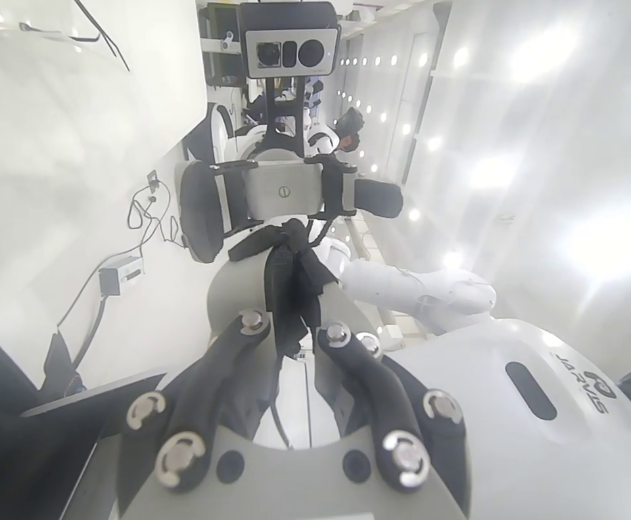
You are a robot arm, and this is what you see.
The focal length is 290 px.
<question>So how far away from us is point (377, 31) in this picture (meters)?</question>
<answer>6.028 meters.</answer>
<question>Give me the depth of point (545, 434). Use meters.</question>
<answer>0.323 meters.</answer>
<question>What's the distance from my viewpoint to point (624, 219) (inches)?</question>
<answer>129.5 inches.</answer>
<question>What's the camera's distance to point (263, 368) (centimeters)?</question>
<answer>9.3 centimeters.</answer>
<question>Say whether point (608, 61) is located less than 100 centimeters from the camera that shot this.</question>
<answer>Nope.</answer>
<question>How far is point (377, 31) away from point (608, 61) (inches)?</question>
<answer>163.6 inches.</answer>
